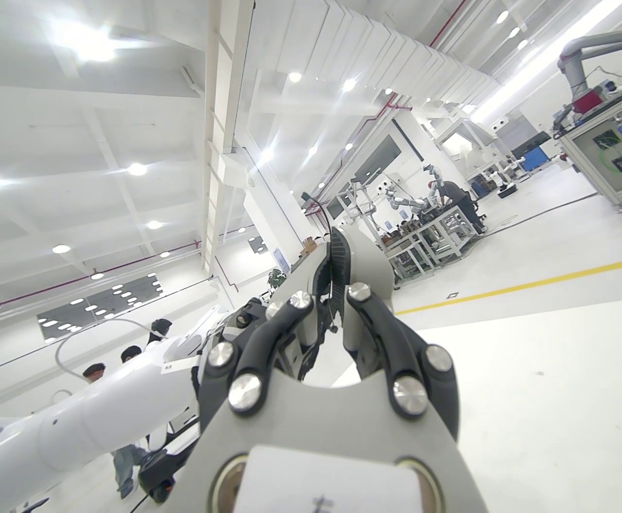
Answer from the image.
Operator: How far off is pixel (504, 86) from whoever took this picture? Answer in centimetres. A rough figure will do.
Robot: ~541 centimetres
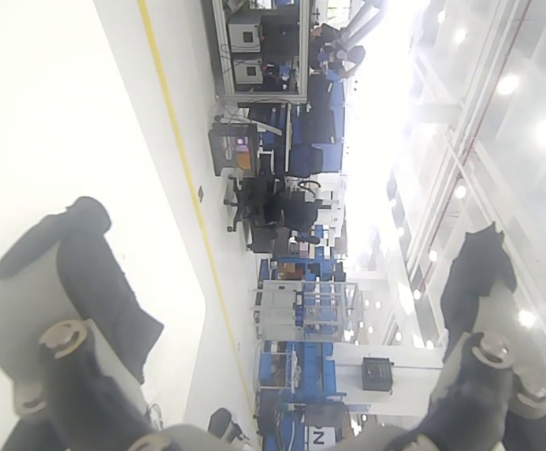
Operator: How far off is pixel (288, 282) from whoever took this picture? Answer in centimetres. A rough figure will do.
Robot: ~661 centimetres
